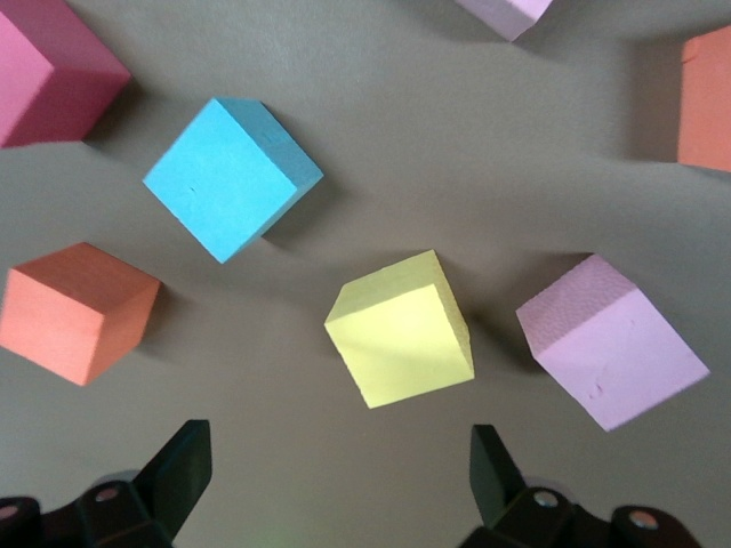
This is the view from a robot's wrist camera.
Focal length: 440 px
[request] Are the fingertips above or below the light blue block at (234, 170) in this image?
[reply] below
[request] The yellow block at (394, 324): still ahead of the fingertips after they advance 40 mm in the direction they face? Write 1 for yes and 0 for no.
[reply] 1
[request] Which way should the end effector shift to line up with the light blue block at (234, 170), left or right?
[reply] left
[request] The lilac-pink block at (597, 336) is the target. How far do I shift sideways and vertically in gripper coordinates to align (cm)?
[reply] 12.6 cm to the right, then 2.8 cm up
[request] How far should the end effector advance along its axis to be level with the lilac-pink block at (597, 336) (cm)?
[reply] 6.2 cm
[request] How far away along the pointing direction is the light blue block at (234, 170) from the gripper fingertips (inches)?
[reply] 2.5 in
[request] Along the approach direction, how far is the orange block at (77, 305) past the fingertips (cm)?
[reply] 10.0 cm
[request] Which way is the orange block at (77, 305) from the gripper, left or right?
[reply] left
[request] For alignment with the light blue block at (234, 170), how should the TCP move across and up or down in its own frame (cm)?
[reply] 5.6 cm to the left, then 11.1 cm up
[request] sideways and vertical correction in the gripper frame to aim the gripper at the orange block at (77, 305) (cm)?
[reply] 16.3 cm to the left, then 3.8 cm up
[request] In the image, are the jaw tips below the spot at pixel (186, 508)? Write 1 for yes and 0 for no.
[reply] 0
